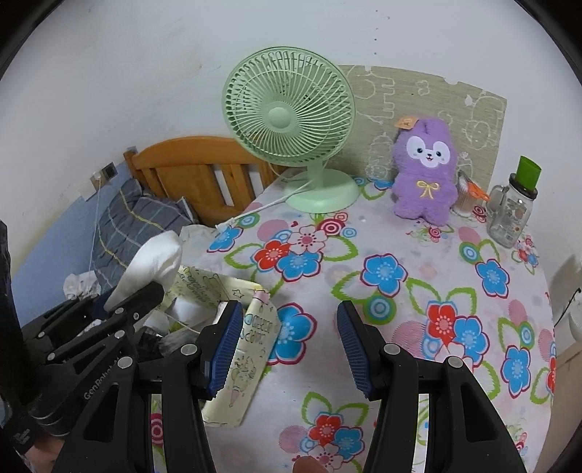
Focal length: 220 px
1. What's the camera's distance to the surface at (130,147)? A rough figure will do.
90 cm
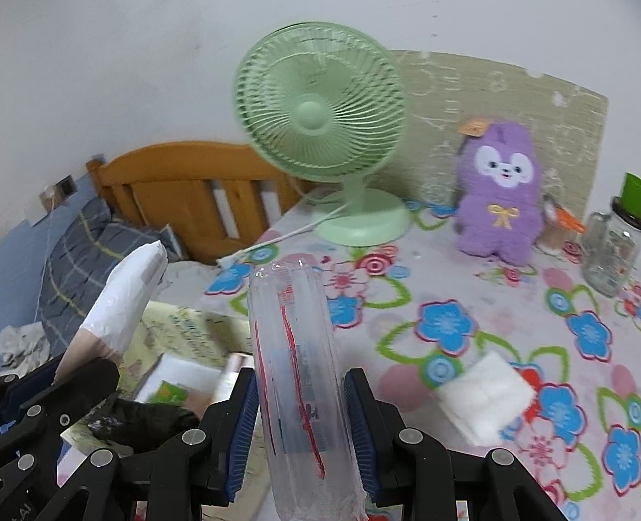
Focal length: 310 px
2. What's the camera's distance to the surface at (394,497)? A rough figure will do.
6 cm
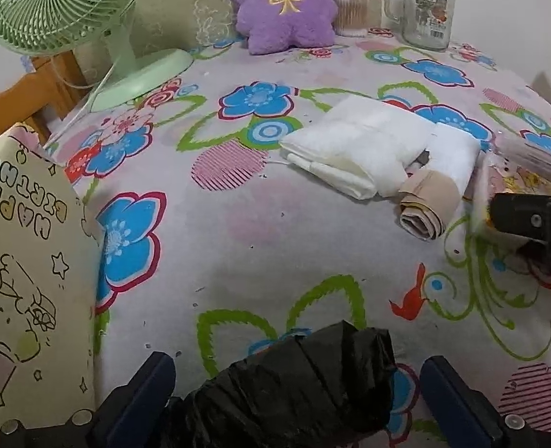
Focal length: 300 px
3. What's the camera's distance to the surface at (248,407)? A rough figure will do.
7 cm
